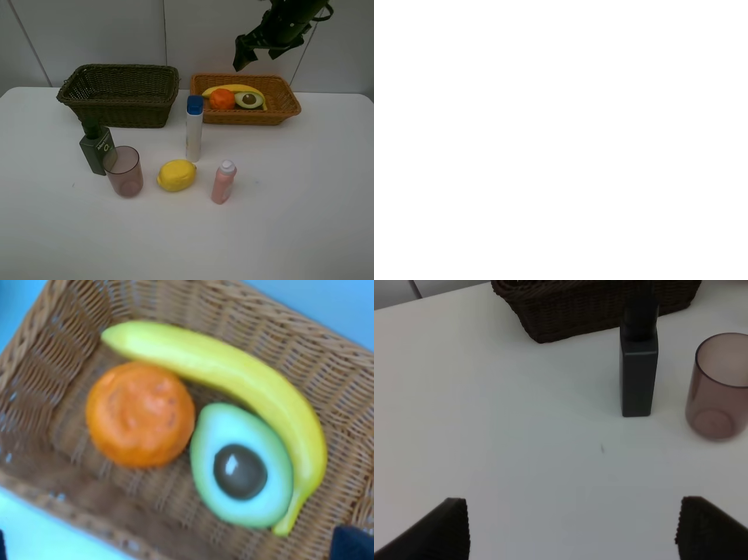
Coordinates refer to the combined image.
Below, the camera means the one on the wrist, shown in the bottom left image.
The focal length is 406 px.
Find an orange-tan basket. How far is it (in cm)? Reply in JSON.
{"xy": [23, 387], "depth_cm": 27.1}
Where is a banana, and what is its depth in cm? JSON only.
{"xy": [225, 364], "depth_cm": 27.7}
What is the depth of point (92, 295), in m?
0.291
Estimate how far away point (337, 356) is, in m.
0.277
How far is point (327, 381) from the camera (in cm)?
29.4
